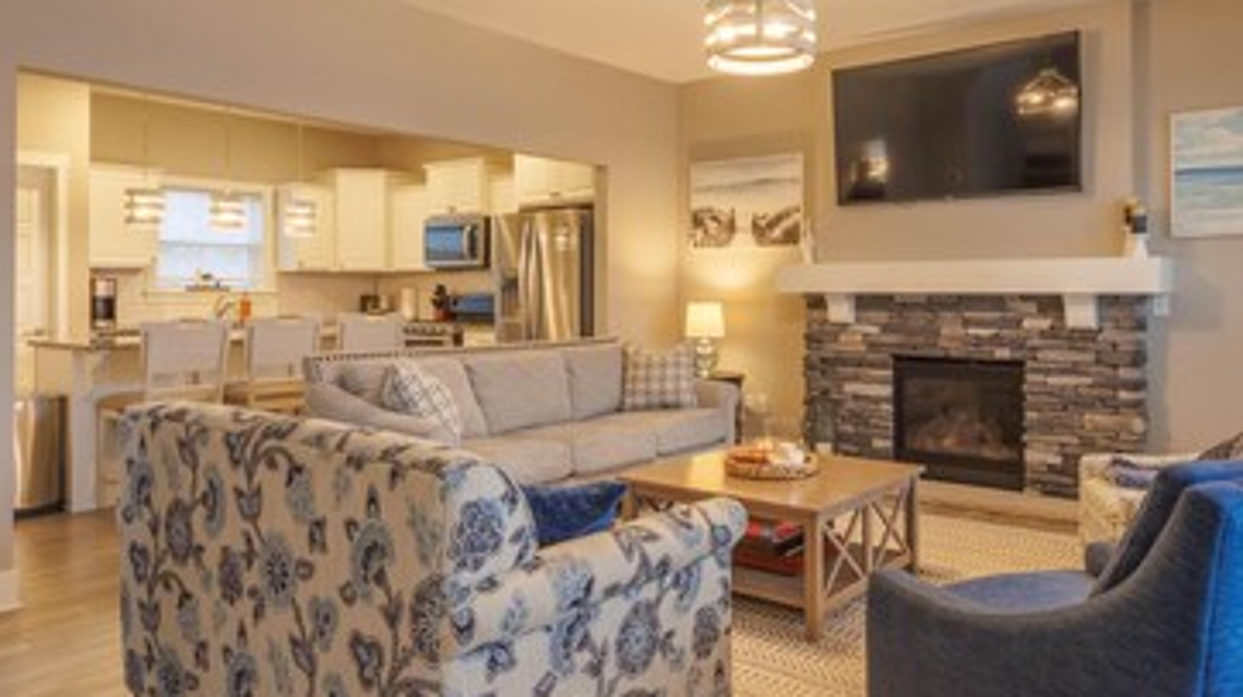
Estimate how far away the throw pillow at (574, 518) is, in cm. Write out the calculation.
Edge pixels: (526, 502), (624, 494)
Physical size ≈ 22.1 cm
Apparent size = sqrt((624 - 526)^2 + (502 - 494)^2) = 98 px
Focal length ≈ 960 px
Distance from the camera = focal length * physical size / apparent size = 960 * 22.1 / 98 = 216.5 cm
